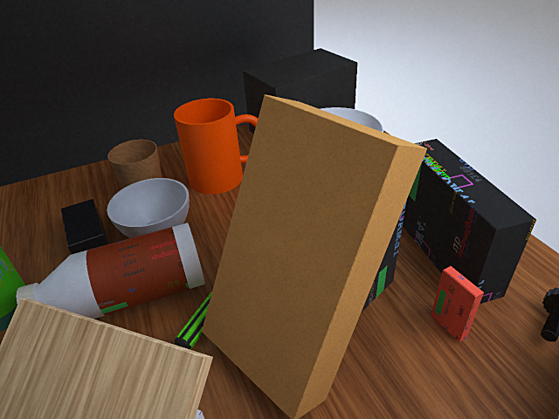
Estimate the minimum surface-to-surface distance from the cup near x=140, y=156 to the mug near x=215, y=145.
3 centimeters.

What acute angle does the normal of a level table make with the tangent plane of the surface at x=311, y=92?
0 deg.

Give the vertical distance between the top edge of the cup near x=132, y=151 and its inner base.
6 centimeters.

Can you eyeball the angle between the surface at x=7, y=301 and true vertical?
0 deg.

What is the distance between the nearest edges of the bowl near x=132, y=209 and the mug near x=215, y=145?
4 centimeters.

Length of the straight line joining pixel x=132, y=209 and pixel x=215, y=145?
12 centimeters.

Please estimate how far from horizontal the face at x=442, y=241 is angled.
90 deg.

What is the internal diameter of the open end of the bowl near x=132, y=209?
8 centimeters.

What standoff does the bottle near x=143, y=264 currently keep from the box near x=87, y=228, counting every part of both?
3 centimeters.

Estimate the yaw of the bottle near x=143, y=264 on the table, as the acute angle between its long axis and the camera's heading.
72 deg.

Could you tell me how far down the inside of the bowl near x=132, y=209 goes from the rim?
4 centimeters.

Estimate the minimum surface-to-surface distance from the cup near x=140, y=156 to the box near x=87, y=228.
4 centimeters.

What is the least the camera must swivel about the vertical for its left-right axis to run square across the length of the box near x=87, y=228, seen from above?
25 deg.

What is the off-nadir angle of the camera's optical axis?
51 deg.

